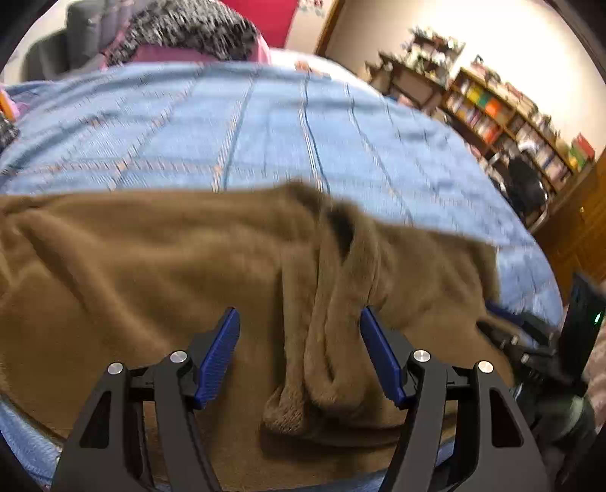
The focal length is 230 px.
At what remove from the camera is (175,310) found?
13.3cm

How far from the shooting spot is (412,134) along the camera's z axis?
0.576m

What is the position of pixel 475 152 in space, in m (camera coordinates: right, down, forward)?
(1.778, -0.999, 1.749)

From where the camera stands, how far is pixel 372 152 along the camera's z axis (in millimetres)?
431

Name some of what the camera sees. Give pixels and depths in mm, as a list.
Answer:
- pants (152,265): 139 mm

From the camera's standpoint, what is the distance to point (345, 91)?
567 millimetres

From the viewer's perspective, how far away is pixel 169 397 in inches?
1.96

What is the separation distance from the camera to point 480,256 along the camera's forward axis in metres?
0.221

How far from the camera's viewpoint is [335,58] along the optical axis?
390.3 cm

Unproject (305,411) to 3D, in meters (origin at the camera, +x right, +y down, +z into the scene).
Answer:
(0.002, 0.086, 0.104)

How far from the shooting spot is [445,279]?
7.69 inches

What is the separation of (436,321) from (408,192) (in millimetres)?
281

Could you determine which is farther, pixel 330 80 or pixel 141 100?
pixel 330 80

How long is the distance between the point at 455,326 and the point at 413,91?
3525mm

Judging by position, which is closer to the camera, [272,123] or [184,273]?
[184,273]

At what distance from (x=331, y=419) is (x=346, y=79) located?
2.093 meters

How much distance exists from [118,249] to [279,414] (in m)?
0.156

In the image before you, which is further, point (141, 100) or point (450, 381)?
point (141, 100)
